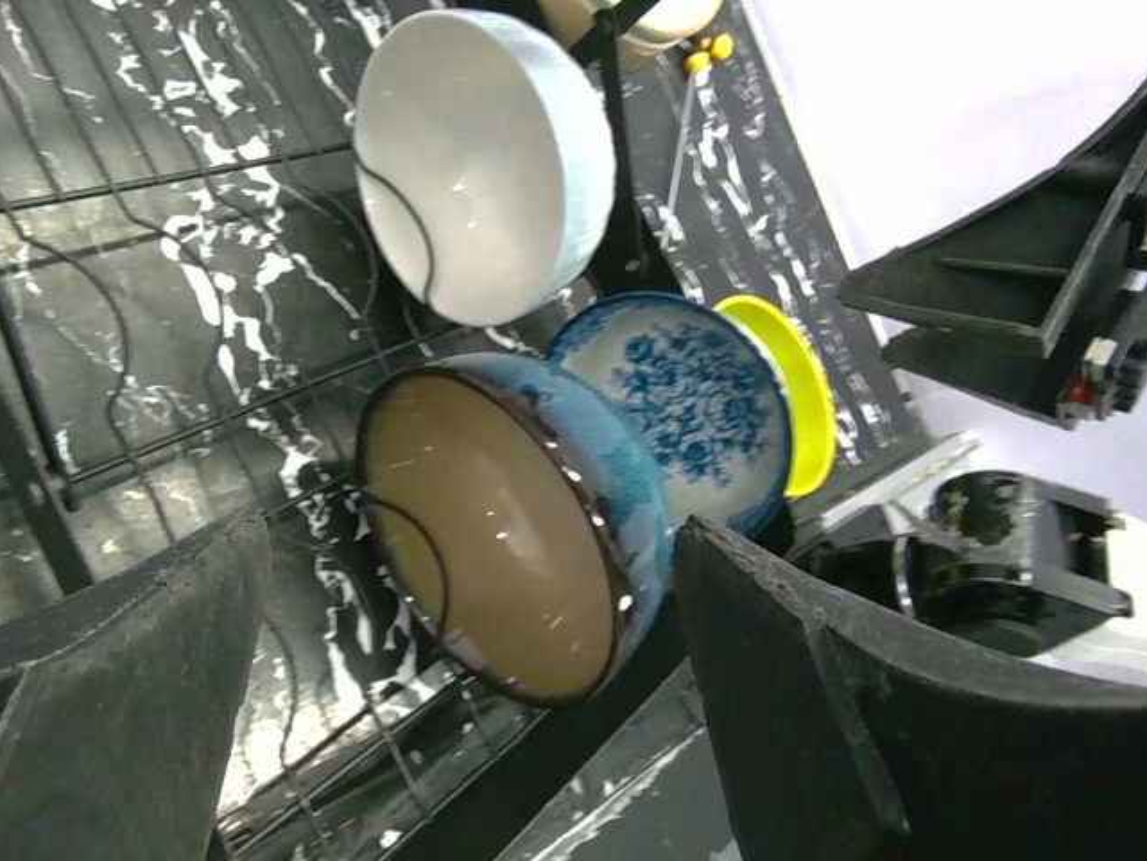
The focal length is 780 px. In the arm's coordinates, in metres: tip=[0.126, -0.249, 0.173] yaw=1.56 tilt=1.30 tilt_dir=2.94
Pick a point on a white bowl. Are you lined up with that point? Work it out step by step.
White bowl: at (482, 139)
Going straight down, the gripper lands at: (212, 620)
Gap right in the picture: about 0.060 m
Gap up in the picture: about 0.186 m
Picture right, in the arm's axes = (cos(yaw), sin(yaw)) = (cos(1.56), sin(1.56)) = (0.011, 1.000)
Picture up, in the arm's axes = (-sin(yaw), cos(yaw)) = (-1.000, 0.011)
Move = gap right * picture right + gap up * picture up = 0.060 * (0.011, 1.000) + 0.186 * (-1.000, 0.011) = (-0.185, 0.062) m
Target = tip + move = (0.126, -0.249) + (-0.185, 0.062) = (-0.059, -0.187) m
Distance to move = sqrt((-0.185)^2 + 0.062^2) = 0.195 m
Lined up (within 0.02 m)? 0.195 >= 0.02, so no
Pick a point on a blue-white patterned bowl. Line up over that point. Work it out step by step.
Blue-white patterned bowl: at (520, 546)
Going straight down, the gripper lands at: (212, 620)
Gap right in the picture: about 0.085 m
Gap up in the picture: about 0.026 m
Picture right, in the arm's axes = (cos(yaw), sin(yaw)) = (cos(1.56), sin(1.56)) = (0.011, 1.000)
Picture up, in the arm's axes = (-sin(yaw), cos(yaw)) = (-1.000, 0.011)
Move = gap right * picture right + gap up * picture up = 0.085 * (0.011, 1.000) + 0.026 * (-1.000, 0.011) = (-0.025, 0.085) m
Target = tip + move = (0.126, -0.249) + (-0.025, 0.085) = (0.101, -0.164) m
Distance to move = sqrt((-0.025)^2 + 0.085^2) = 0.089 m
Lined up already (within 0.02 m)? 0.089 >= 0.02, so no
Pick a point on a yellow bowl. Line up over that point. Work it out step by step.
Yellow bowl: at (816, 422)
Going straight down, the gripper lands at: (212, 620)
Gap right in the picture: about 0.310 m
Gap up in the picture: about 0.129 m
Picture right, in the arm's axes = (cos(yaw), sin(yaw)) = (cos(1.56), sin(1.56)) = (0.011, 1.000)
Picture up, in the arm's axes = (-sin(yaw), cos(yaw)) = (-1.000, 0.011)
Move = gap right * picture right + gap up * picture up = 0.310 * (0.011, 1.000) + 0.129 * (-1.000, 0.011) = (-0.126, 0.311) m
Target = tip + move = (0.126, -0.249) + (-0.126, 0.311) = (0.000, 0.062) m
Distance to move = sqrt((-0.126)^2 + 0.311^2) = 0.336 m
Lined up already (within 0.02 m)? 0.336 >= 0.02, so no
